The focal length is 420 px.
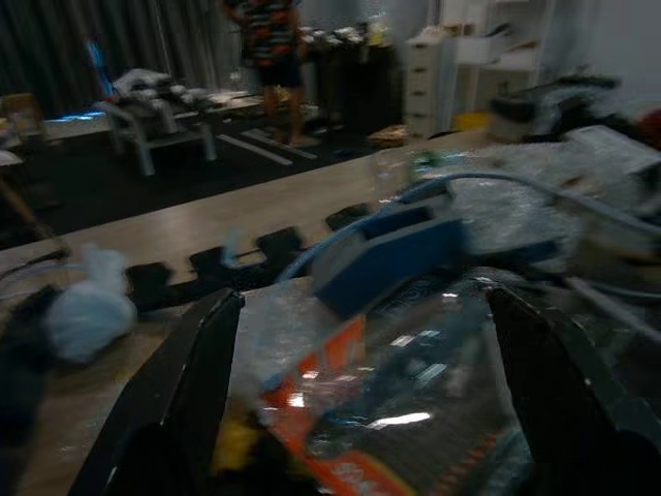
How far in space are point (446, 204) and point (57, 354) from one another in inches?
10.78

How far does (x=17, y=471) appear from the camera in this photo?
0.212 metres

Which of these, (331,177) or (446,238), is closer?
(446,238)

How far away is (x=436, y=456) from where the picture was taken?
146 millimetres

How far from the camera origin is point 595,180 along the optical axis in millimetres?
348

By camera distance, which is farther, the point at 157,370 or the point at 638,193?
the point at 638,193

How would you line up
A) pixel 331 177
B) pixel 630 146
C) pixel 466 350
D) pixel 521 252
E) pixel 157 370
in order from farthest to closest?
pixel 331 177 → pixel 630 146 → pixel 521 252 → pixel 466 350 → pixel 157 370

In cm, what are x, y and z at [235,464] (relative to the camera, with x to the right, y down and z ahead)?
(-4.1, 9.5, 17.8)

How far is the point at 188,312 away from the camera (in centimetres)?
9.1

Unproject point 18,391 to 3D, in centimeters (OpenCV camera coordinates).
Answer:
(-17.6, 8.4, 23.3)

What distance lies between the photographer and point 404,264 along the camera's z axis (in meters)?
0.248

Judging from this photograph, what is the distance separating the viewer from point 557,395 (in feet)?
0.258

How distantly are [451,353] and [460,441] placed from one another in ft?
0.146

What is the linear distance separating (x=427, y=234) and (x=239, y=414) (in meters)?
0.139

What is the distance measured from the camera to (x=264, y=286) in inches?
12.00

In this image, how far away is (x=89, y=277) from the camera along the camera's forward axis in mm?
332

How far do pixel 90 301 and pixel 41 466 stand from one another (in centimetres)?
10.7

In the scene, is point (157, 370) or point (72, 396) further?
point (72, 396)

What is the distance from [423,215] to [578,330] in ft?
0.638

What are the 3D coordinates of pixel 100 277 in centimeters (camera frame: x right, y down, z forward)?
(-18.6, 2.9, 33.5)

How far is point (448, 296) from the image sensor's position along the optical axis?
227mm

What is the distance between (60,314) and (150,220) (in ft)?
0.769

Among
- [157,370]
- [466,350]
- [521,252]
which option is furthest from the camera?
[521,252]
